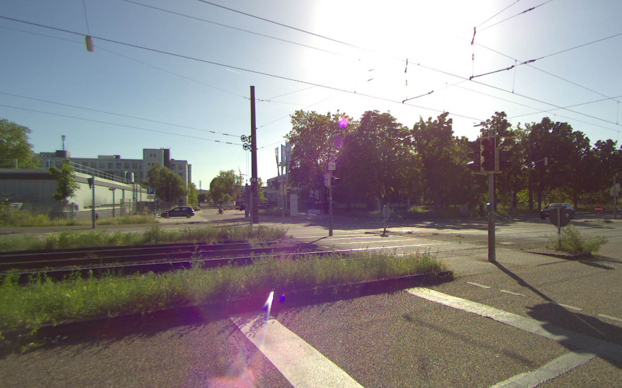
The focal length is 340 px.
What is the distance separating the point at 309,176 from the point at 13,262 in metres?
50.5

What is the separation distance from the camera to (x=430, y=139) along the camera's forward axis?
1700 inches

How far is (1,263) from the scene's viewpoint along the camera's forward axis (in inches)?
300

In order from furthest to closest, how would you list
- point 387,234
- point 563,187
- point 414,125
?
point 563,187 → point 414,125 → point 387,234

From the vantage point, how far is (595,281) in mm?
6406

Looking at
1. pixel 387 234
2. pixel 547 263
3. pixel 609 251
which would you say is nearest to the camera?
pixel 547 263

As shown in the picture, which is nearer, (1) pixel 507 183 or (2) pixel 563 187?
(1) pixel 507 183

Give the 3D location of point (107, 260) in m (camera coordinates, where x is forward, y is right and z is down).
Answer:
(8.50, -4.99, 1.57)

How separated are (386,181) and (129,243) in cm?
3200

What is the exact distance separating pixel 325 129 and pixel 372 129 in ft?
54.2

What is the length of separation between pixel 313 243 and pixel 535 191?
55.0 m

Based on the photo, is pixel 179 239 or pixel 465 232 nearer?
pixel 179 239

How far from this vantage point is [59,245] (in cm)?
1018

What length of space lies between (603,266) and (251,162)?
24.4 meters

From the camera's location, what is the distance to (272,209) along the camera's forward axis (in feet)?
154

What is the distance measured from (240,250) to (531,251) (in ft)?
28.3

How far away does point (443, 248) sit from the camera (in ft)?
34.2

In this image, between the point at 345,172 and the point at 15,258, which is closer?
the point at 15,258

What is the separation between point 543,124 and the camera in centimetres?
5317

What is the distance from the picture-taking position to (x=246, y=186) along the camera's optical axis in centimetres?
2876

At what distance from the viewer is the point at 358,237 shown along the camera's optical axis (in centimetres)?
1363

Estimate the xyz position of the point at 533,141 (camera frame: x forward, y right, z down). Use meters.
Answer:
(55.06, 36.23, -8.22)

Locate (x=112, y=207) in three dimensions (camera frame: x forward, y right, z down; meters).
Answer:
(32.83, -18.85, 1.22)
